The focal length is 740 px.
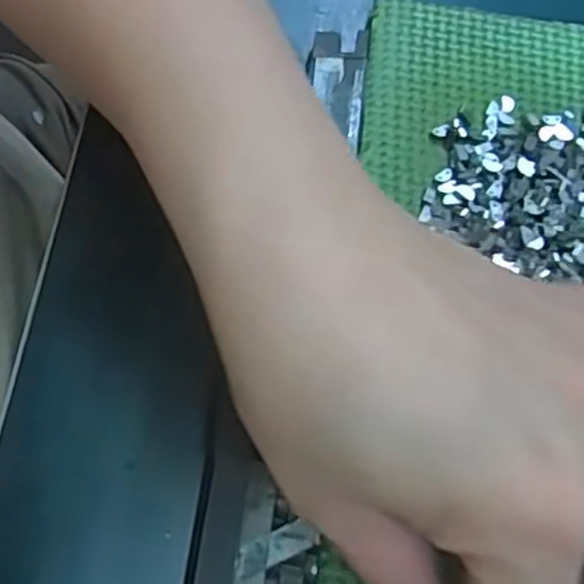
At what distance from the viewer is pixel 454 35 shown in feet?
0.93

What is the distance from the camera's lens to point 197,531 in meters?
0.20

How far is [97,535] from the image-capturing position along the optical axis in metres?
0.21

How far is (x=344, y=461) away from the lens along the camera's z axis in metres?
0.16

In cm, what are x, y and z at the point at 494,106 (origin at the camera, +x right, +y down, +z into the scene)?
(6.9, -6.5, 27.0)

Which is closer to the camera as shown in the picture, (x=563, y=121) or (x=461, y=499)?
(x=461, y=499)

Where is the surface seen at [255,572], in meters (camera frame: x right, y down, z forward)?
(-0.011, 0.071, 0.199)

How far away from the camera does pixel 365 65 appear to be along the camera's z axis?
0.877 feet

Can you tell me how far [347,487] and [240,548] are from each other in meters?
0.05

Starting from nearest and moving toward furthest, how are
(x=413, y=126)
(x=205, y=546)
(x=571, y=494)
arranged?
(x=571, y=494) < (x=205, y=546) < (x=413, y=126)

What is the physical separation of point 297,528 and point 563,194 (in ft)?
0.45

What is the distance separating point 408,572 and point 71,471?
0.318 feet

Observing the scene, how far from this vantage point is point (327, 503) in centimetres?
17.0

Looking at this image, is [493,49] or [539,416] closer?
[539,416]

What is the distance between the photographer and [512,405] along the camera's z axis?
15.3 cm

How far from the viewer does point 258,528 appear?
20.3cm

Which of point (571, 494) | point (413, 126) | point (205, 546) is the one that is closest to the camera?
point (571, 494)

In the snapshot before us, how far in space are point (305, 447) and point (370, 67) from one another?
0.16 metres

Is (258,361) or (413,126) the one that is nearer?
(258,361)

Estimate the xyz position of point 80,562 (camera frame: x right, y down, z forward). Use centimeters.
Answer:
(-6.0, 7.5, 21.0)

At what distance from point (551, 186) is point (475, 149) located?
0.03 meters

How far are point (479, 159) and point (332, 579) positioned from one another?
139 mm

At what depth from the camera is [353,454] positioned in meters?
0.15
